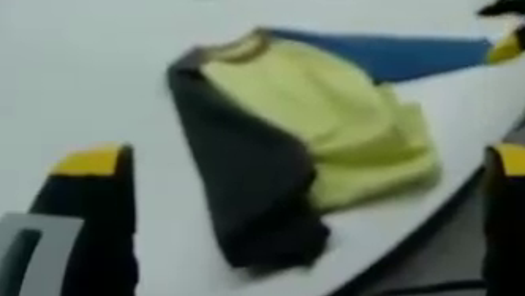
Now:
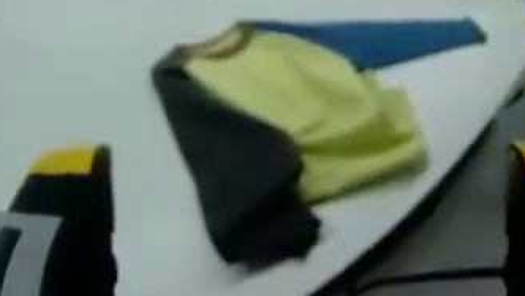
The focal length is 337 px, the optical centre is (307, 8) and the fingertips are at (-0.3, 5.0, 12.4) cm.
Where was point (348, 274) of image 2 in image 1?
[355, 285]
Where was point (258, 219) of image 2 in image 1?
[269, 223]
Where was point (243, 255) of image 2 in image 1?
[250, 260]
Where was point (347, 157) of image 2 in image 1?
[359, 168]
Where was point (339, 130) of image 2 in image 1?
[352, 141]
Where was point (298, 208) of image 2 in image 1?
[308, 215]
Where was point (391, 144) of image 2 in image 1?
[404, 158]
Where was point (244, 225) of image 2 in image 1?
[253, 229]
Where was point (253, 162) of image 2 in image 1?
[266, 168]
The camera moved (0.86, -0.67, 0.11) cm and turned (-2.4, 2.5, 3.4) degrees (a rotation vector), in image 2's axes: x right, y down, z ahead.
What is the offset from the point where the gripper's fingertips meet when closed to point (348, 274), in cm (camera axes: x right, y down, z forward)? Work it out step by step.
Match in image 1: (355, 285)
Lens distortion: too large to triangulate
Depth ≈ 25.2 cm
Right of the camera ≈ 4.0 cm
Down from the camera ≈ 26.1 cm
Offset = (right, down, depth) − fingertips = (4.0, 26.1, 25.2) − (-0.3, 5.0, 12.4) = (4.3, 21.1, 12.8) cm
Would the fingertips close on that exact spot? no
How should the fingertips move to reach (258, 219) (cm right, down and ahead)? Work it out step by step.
Match in image 1: (269, 223)
Lens distortion: too large to triangulate
Depth ≈ 25.0 cm
Right of the camera ≈ -4.3 cm
Down from the camera ≈ 18.4 cm
Offset = (right, down, depth) − fingertips = (-4.3, 18.4, 25.0) − (-0.3, 5.0, 12.4) = (-4.0, 13.4, 12.6) cm
Would the fingertips close on that exact spot? no
